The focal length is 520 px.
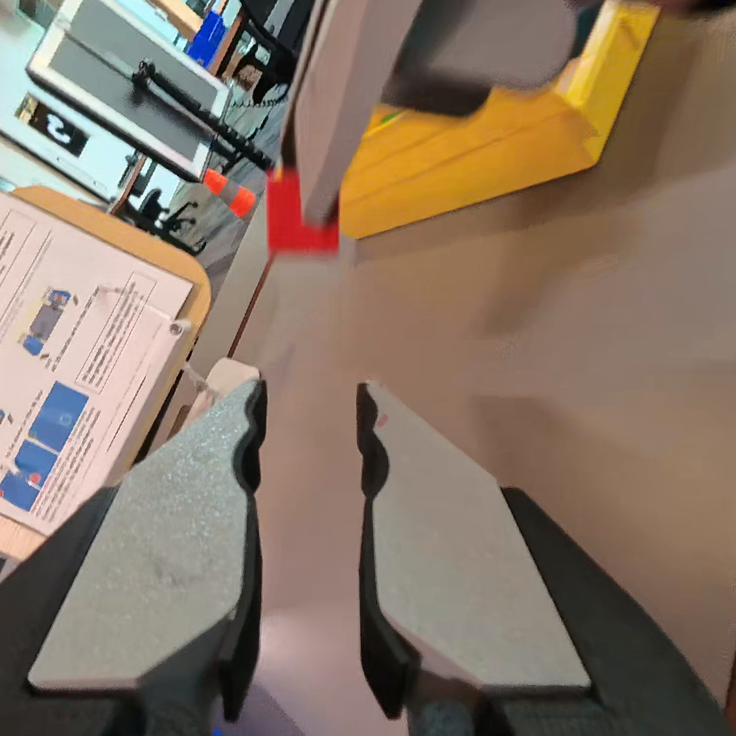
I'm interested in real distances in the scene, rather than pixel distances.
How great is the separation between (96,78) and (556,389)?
989mm

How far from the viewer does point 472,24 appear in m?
0.137

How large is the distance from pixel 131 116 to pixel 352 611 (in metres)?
0.962

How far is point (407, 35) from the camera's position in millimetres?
132

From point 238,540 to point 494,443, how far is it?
24.8 cm

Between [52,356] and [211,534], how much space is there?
19.63 inches

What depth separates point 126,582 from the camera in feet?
0.227

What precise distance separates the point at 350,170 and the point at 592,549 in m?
0.336

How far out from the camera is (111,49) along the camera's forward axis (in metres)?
0.962

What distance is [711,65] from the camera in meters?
0.339

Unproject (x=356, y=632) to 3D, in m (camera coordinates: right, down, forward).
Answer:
(-0.008, 0.168, 0.308)

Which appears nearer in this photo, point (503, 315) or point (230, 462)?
point (230, 462)

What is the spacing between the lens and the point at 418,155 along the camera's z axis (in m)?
0.401

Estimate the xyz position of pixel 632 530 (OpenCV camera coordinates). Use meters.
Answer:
(0.113, 0.073, 0.232)

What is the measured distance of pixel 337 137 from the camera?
132mm

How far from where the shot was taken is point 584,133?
33.7cm

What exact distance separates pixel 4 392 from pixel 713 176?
56.6cm

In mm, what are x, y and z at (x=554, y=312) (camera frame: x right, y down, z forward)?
(106, -28, 327)

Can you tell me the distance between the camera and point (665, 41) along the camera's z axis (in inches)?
14.79
